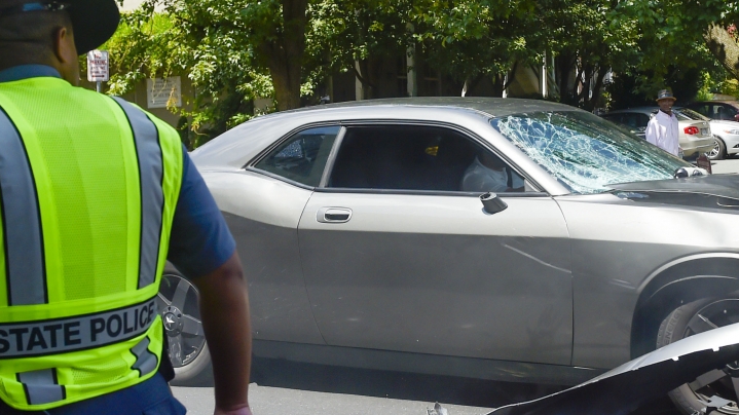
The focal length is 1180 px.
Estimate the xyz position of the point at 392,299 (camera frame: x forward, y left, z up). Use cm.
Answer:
(569, -11, -44)

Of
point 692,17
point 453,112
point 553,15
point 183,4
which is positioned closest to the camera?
point 453,112

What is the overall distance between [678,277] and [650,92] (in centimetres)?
2944

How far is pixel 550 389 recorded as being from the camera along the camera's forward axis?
242 inches

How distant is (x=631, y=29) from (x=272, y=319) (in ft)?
45.2

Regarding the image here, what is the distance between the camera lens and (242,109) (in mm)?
28561

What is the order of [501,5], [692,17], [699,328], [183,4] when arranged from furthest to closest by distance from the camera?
[183,4] > [501,5] > [692,17] > [699,328]

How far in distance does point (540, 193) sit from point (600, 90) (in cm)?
3189

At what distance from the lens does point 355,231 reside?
580cm

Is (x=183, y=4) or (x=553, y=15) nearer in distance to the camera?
(x=183, y=4)

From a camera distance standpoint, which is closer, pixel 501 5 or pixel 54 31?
pixel 54 31

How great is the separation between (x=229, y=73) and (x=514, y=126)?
13.3 metres

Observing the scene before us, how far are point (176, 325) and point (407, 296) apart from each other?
152 cm

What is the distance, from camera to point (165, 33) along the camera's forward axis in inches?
826

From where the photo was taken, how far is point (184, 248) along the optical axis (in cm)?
227

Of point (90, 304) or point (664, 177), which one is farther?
point (664, 177)

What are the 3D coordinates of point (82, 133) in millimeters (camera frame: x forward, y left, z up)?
(2055, 501, 130)

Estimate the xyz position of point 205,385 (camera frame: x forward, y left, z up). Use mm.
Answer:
(6723, 939, -1018)

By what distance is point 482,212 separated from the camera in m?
5.54

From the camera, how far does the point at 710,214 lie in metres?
5.12

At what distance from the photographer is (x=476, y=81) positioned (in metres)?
30.4

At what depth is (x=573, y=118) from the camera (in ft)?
20.9

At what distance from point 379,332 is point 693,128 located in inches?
845
